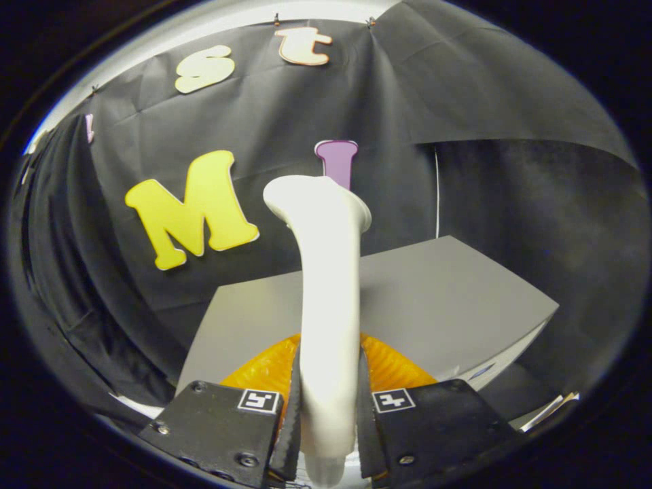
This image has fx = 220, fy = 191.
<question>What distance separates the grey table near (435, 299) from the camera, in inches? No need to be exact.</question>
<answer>Roughly 11 in.</answer>
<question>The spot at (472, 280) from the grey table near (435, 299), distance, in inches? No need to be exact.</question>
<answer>Around 3 in, point to point.</answer>
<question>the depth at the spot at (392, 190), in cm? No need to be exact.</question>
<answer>It's about 67 cm away.</answer>
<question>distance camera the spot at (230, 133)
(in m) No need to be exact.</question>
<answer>About 0.49 m from the camera.</answer>
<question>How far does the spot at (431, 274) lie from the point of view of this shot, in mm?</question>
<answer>329 mm, roughly.</answer>
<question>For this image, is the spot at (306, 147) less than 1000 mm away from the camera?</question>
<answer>Yes.</answer>
